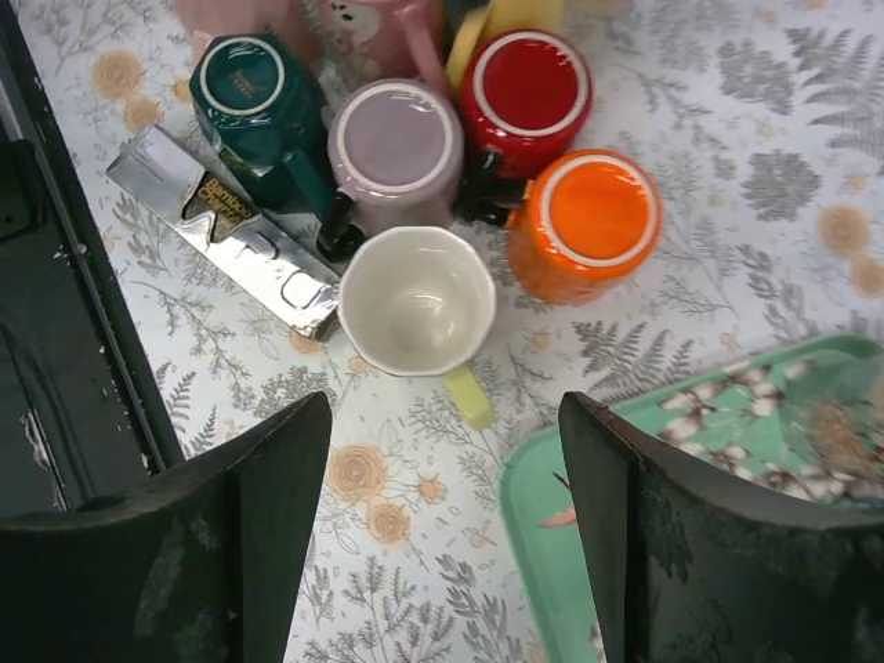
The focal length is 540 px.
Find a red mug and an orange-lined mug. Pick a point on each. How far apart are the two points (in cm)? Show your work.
Red mug: pixel (526, 90), depth ≈ 33.1 cm
Orange-lined mug: pixel (584, 224), depth ≈ 32.4 cm
Gap in the image plane ≈ 9.1 cm
Depth gap = 33.1 - 32.4 = 0.7 cm
Straight-line distance = √(gap in the image plane² + depth gap²) = √(9.1² + 0.7²) = 9.1 cm
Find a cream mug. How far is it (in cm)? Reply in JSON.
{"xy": [419, 297], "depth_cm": 33.3}
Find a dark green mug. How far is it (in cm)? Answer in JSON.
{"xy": [258, 102], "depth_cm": 29.9}
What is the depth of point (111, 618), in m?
0.059
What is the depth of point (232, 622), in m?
0.086
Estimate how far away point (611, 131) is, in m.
0.419
